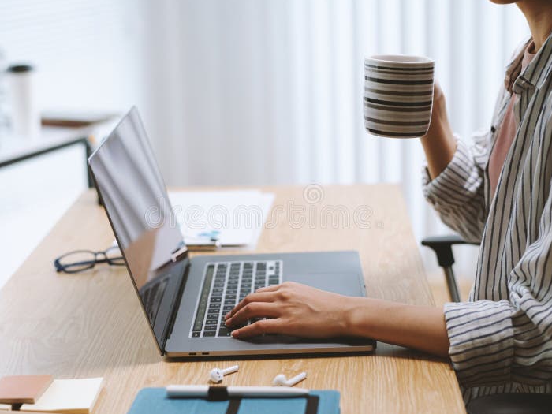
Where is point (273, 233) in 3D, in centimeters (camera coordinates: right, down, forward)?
(-1, 5, 134)

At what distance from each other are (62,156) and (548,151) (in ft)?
7.45

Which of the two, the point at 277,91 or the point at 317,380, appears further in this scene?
the point at 277,91

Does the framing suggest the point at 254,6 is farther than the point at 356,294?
Yes

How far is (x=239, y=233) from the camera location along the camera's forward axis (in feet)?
4.37

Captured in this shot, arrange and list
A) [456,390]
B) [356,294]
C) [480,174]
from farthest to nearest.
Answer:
[480,174] → [356,294] → [456,390]

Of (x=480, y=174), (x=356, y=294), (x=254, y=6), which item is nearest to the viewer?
(x=356, y=294)

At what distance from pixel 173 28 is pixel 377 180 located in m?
0.90

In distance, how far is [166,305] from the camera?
3.15 ft

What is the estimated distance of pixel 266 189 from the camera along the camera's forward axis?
1.61 meters

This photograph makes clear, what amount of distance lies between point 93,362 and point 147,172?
1.10 feet

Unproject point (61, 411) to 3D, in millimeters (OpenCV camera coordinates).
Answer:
(-239, 227, 777)

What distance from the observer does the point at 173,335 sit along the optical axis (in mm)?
912

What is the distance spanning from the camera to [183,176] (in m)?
2.60

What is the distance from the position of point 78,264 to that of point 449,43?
160 centimetres

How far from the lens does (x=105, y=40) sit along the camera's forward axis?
103 inches

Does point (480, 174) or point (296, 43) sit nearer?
point (480, 174)

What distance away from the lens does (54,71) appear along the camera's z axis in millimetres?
2655

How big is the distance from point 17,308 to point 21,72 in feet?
3.36

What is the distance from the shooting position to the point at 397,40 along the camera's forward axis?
7.80ft

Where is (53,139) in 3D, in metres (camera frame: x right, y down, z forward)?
(-0.63, -0.19, 1.98)

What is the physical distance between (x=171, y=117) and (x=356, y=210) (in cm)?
128

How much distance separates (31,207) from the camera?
275 cm
